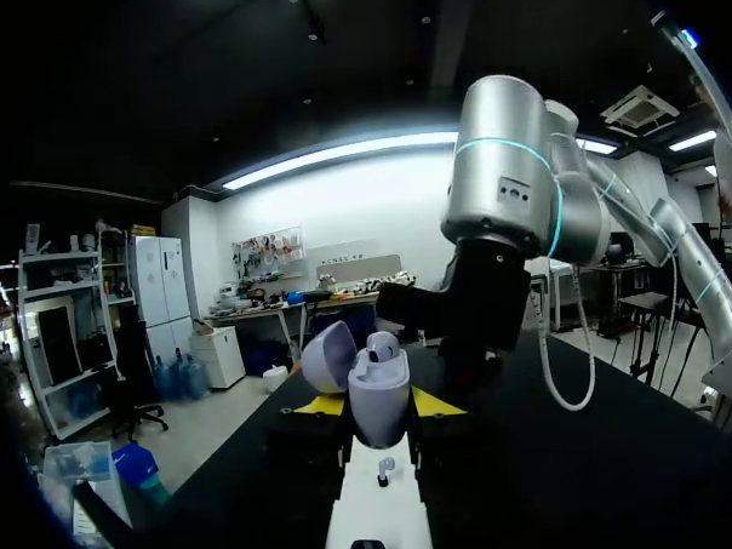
Judging by eye, pixel (x=427, y=358) is 0.59 m from the camera.
Ranking the earbud case located at (x=378, y=400) and pixel (x=170, y=236) by depth, the farther comes out as pixel (x=170, y=236).
The camera is separated from pixel (x=560, y=359) by 0.40 m.
Checking pixel (x=525, y=365) against pixel (x=350, y=272), the farther from the camera turns out to be pixel (x=350, y=272).
In camera coordinates, pixel (x=309, y=250) has a depth of 3.29 m.
Pixel (x=224, y=173) is at a depth of 3.05 m.
